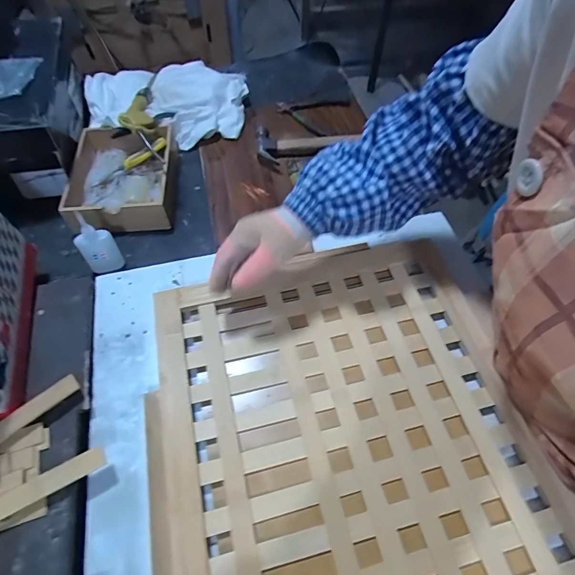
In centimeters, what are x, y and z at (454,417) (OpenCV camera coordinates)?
(18.6, 14.5, 42.8)

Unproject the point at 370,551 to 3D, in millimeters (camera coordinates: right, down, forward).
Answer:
(78, 249, 362)

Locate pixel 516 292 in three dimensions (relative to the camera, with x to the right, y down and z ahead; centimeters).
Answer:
(15.9, 0.3, 26.8)

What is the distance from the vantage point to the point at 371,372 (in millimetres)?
457

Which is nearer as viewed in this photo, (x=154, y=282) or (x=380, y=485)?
(x=380, y=485)

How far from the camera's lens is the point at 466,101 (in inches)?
13.84

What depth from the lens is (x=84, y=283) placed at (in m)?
0.52

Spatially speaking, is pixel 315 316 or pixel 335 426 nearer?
pixel 335 426

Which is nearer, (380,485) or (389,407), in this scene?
(380,485)

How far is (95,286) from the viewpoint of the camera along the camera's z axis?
53.5 cm

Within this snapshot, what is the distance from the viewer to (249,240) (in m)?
0.42

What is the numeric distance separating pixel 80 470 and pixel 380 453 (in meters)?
0.30

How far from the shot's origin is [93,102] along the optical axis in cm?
76.0

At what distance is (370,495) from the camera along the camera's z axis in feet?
1.27

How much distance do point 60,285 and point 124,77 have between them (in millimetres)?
539

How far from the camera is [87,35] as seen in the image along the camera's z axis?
165.5cm

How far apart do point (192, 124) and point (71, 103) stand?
0.765ft

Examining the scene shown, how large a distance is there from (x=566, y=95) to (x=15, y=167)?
2.139 feet

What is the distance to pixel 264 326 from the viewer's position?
0.49 meters

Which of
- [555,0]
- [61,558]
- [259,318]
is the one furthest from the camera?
[259,318]

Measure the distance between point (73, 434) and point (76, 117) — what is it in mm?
611

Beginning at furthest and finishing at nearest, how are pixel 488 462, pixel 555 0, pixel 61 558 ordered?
pixel 488 462 → pixel 61 558 → pixel 555 0

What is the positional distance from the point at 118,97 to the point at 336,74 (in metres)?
0.47
